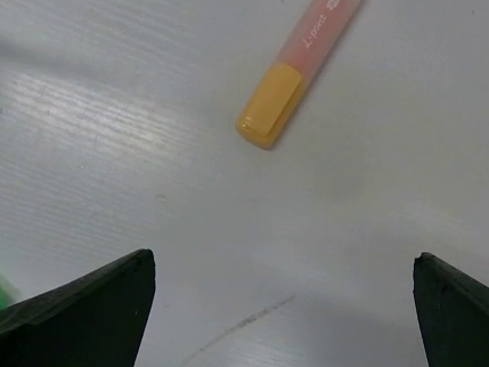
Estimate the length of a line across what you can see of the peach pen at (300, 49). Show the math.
Real size ≈ 2.4 cm
Edge pixels: (286, 40), (322, 63)
Size in pixels = √((322 - 286)² + (63 - 40)²) = 43 px
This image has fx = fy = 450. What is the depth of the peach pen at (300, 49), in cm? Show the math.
Distance = focal length × real size / size in pixels = 450 × 2.4 / 43 = 25.1 cm
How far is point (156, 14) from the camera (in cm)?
24.9
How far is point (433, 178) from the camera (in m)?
0.270
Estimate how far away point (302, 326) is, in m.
0.264
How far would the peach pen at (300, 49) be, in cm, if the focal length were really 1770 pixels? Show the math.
Distance = focal length × real size / size in pixels = 1770 × 2.4 / 43 = 98.8 cm
